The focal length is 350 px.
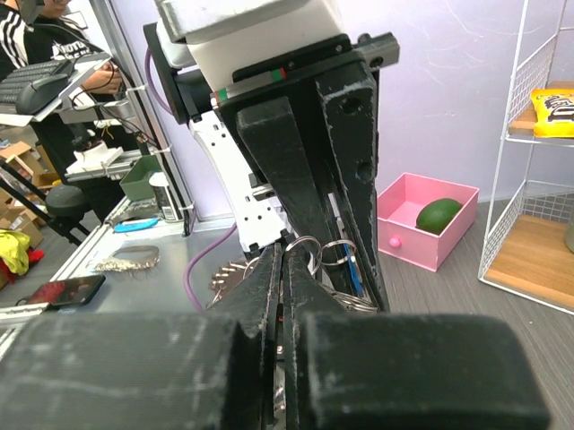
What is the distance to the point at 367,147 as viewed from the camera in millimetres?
149

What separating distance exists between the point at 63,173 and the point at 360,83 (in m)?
1.431

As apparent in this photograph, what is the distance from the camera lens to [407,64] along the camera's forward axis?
644 millimetres

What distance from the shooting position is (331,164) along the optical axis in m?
0.158

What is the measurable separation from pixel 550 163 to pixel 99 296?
3.126ft

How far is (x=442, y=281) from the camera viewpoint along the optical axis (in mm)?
562

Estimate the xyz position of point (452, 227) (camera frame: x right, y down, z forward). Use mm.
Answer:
(270, 21, 575)

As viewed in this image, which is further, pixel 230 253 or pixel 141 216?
pixel 141 216

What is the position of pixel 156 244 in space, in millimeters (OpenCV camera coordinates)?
(-307, 69, 815)

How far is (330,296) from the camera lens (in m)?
0.092

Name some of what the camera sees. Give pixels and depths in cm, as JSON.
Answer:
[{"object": "pink box", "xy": [416, 243], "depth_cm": 57.8}]

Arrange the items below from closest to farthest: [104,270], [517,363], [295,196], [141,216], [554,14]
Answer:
[517,363] < [295,196] < [554,14] < [104,270] < [141,216]

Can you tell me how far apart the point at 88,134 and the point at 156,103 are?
2.387 ft

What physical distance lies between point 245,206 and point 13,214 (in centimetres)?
308.0

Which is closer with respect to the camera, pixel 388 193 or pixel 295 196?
pixel 295 196

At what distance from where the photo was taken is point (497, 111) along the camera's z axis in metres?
0.671

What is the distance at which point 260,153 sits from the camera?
0.143 m

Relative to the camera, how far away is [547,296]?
1.599 ft
